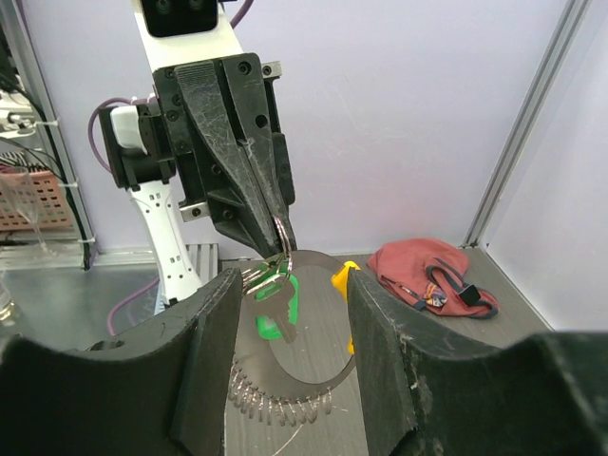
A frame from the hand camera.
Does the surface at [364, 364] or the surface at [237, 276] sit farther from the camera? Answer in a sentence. Of the surface at [364, 364] and the surface at [237, 276], the one with the larger depth is the surface at [237, 276].
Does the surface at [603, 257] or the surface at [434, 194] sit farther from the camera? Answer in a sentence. Of the surface at [603, 257] and the surface at [434, 194], the one with the larger depth is the surface at [434, 194].
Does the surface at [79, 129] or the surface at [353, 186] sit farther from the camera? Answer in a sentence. Of the surface at [79, 129] and the surface at [353, 186], the one with the larger depth is the surface at [353, 186].
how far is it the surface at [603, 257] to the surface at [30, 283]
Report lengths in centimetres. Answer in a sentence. Measured point to point, the surface at [603, 257] and the surface at [30, 283] are 116.7 centimeters apart.
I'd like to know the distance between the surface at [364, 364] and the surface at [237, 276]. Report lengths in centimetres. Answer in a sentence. The surface at [364, 364] and the surface at [237, 276] are 5.3 centimeters apart.
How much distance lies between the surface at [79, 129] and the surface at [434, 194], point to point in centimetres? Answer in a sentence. The 3D distance between the surface at [79, 129] and the surface at [434, 194] comes to 82.2 centimeters.
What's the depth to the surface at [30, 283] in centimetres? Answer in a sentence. By my estimate, the surface at [30, 283] is 79.7 centimeters from the camera.
